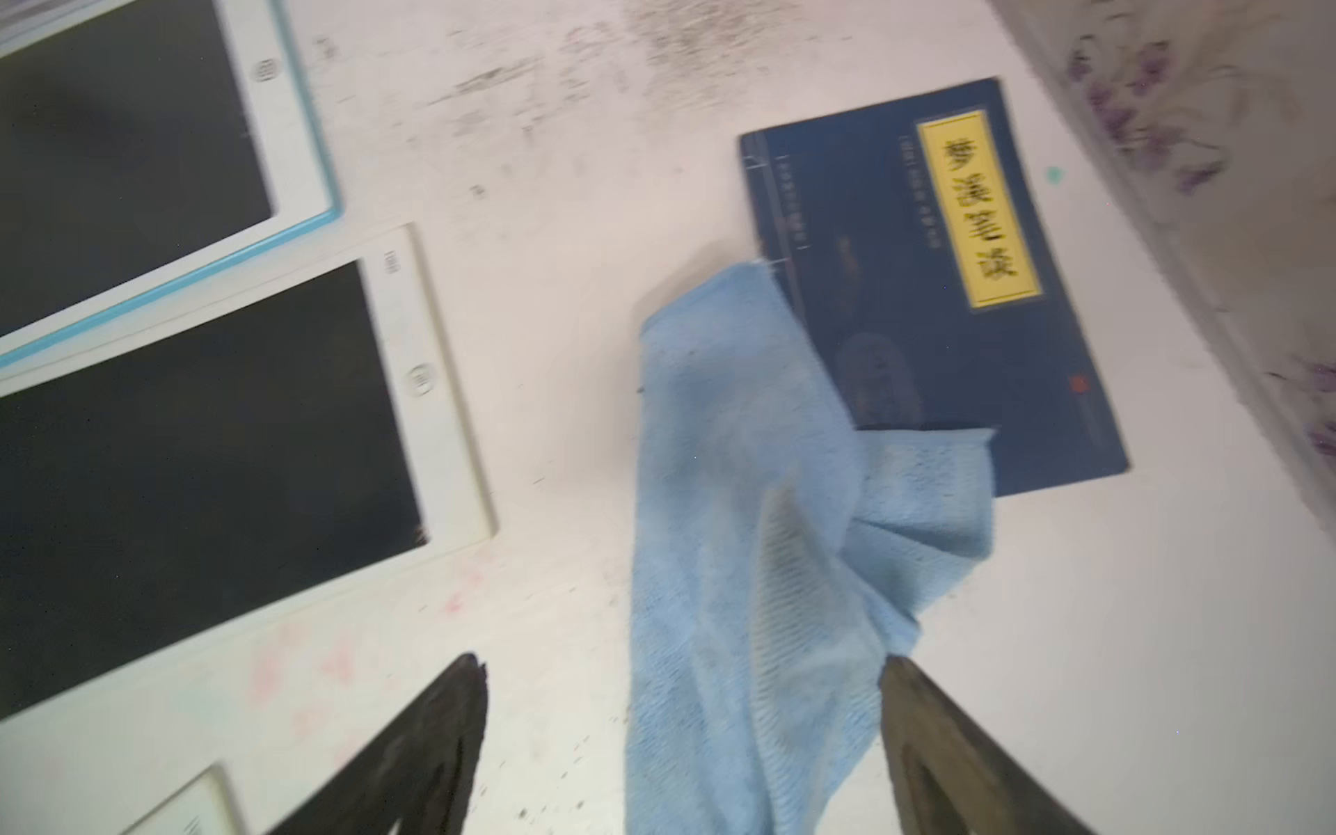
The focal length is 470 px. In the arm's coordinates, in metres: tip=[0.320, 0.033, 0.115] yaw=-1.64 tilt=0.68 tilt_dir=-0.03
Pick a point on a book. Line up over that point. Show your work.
Book: pixel (934, 289)
Going straight down, the gripper lands at: (680, 600)
Error right in the image ≈ 0.116 m
Error up in the image ≈ 0.130 m
Image right, in the arm's axes = (cos(yaw), sin(yaw)) = (cos(-1.64), sin(-1.64)) = (-0.069, -0.998)
Image up, in the arm's axes = (-sin(yaw), cos(yaw)) = (0.998, -0.069)
Move = error right · image right + error up · image up = 0.116 · (-0.069, -0.998) + 0.130 · (0.998, -0.069) = (0.122, -0.125) m
New position = tip + move = (0.320, 0.033) + (0.122, -0.125) = (0.442, -0.092) m
Length of the move = √(0.122² + (-0.125)²) = 0.175 m
Lined up before the move (within 0.02 m)? 0.175 ≥ 0.02, so no
